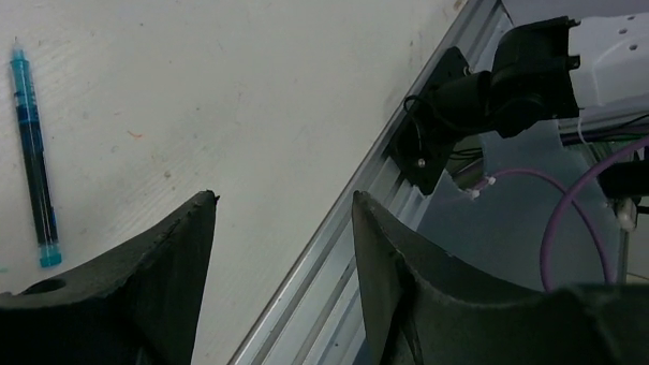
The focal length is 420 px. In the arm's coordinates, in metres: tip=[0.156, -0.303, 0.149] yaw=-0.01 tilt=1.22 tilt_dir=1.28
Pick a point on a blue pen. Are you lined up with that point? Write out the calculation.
Blue pen: at (25, 100)
Going straight down, the gripper lands at: (155, 219)
Error right in the picture ≈ -0.079 m
Error up in the picture ≈ 0.057 m
Picture right, in the arm's axes = (cos(yaw), sin(yaw)) = (cos(-0.01), sin(-0.01)) = (1.000, -0.010)
Picture up, in the arm's axes = (-sin(yaw), cos(yaw)) = (0.010, 1.000)
Move = error right × picture right + error up × picture up = -0.079 × (1.000, -0.010) + 0.057 × (0.010, 1.000) = (-0.078, 0.058) m
New position = tip + move = (0.156, -0.303) + (-0.078, 0.058) = (0.078, -0.245) m
Length of the move = √((-0.078)² + 0.058²) = 0.097 m
Lined up (within 0.02 m)? 0.097 ≥ 0.02, so no
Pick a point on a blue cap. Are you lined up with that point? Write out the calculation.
Blue cap: at (49, 252)
Going straight down, the gripper lands at: (155, 219)
Error right in the picture ≈ -0.055 m
Error up in the picture ≈ -0.020 m
Picture right, in the arm's axes = (cos(yaw), sin(yaw)) = (cos(-0.01), sin(-0.01)) = (1.000, -0.010)
Picture up, in the arm's axes = (-sin(yaw), cos(yaw)) = (0.010, 1.000)
Move = error right × picture right + error up × picture up = -0.055 × (1.000, -0.010) + (-0.020) × (0.010, 1.000) = (-0.055, -0.019) m
New position = tip + move = (0.156, -0.303) + (-0.055, -0.019) = (0.101, -0.322) m
Length of the move = √((-0.055)² + (-0.019)²) = 0.058 m
Lined up (within 0.02 m)? 0.058 ≥ 0.02, so no
